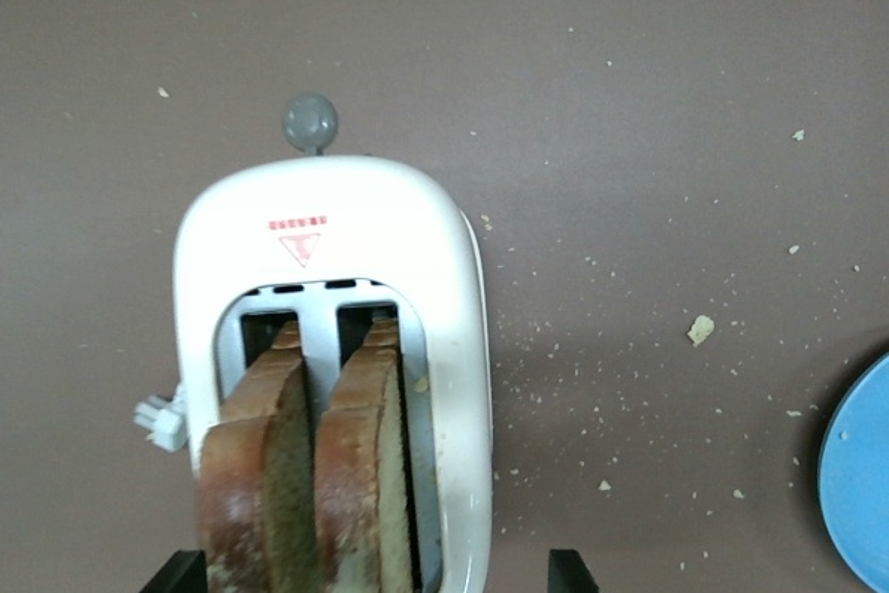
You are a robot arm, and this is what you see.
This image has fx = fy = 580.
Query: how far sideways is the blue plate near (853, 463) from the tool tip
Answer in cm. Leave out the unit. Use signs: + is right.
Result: 29.4
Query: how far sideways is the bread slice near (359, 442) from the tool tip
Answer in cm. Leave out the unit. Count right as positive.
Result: -0.7
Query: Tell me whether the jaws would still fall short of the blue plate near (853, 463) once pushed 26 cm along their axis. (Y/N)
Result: N.
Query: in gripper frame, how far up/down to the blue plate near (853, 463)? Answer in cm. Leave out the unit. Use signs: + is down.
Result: 3.4
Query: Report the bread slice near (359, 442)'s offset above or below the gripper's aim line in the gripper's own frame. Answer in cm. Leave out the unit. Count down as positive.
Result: -3.2
